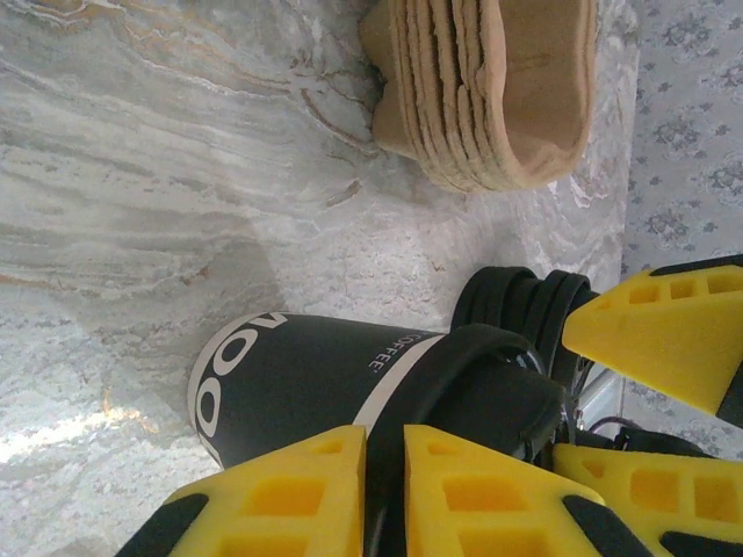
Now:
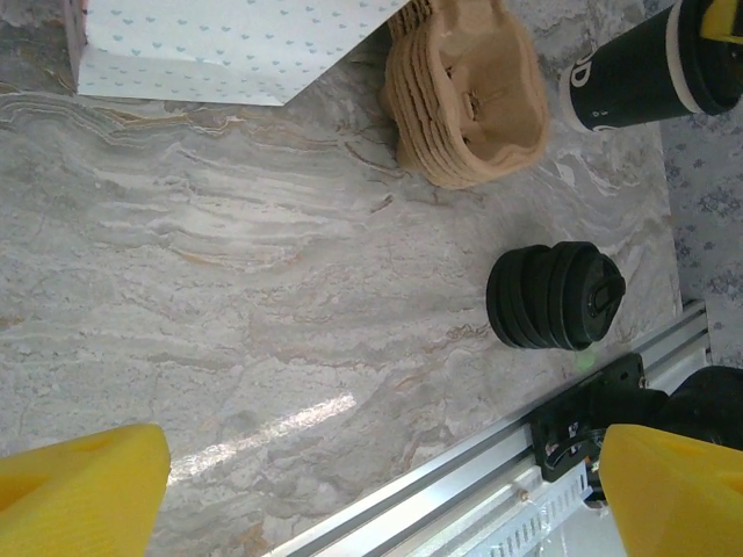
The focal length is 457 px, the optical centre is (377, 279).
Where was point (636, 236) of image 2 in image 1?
[595, 254]
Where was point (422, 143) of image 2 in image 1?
[434, 118]
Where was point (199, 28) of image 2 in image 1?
out of view
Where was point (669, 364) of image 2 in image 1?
[595, 388]
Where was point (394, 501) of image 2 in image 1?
out of view
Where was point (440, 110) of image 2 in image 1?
[483, 72]
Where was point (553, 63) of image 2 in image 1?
hidden
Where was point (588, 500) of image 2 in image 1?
hidden
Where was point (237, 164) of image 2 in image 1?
[100, 93]
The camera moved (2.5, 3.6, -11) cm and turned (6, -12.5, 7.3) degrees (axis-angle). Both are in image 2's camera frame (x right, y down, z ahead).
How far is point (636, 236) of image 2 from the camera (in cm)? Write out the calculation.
In image 1: (595, 254)
Lens distortion: small
Corrected for the turn = (595, 254) rotated by (-6, 12.5, -7.3) degrees = (730, 263)
Parallax in x = 730 − 636 = 94 px
Pixels from centre = 730 − 377 = 353 px
Depth = (focal length × move right − pixels from centre × move ahead) ÷ parallax = (457 × 2.5 − 353 × (-11)) ÷ 94 = (1142.5 − (-3883)) ÷ 94 = 5025.5 ÷ 94 = 53.5 cm
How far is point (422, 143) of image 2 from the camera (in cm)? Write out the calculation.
In image 1: (434, 118)
Lens distortion: small
Corrected for the turn = (434, 118) rotated by (-6, 12.5, -7.3) degrees = (517, 152)
Parallax in x = 517 − 422 = 95 px
Pixels from centre = 517 − 377 = 140 px
Depth = (focal length × move right − pixels from centre × move ahead) ÷ parallax = (457 × 2.5 − 140 × (-11)) ÷ 95 = (1142.5 − (-1540)) ÷ 95 = 2682.5 ÷ 95 = 28.2 cm
